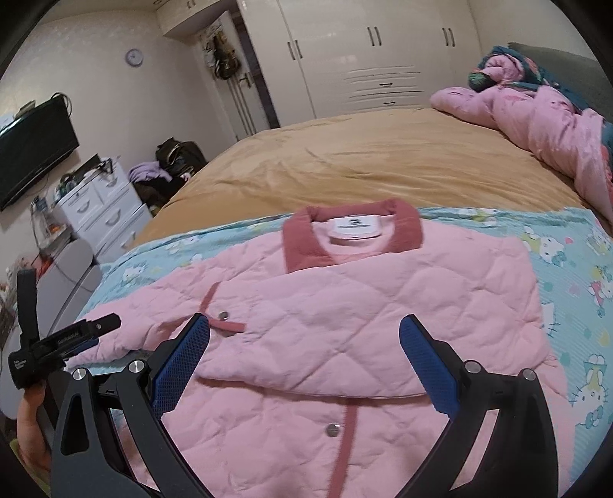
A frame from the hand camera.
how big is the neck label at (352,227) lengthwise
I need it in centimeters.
9.1 centimeters

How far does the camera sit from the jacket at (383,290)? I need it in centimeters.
24.9 centimeters

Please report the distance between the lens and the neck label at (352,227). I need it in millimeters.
390 millimeters

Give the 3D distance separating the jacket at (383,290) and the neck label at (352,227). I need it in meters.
0.165 meters

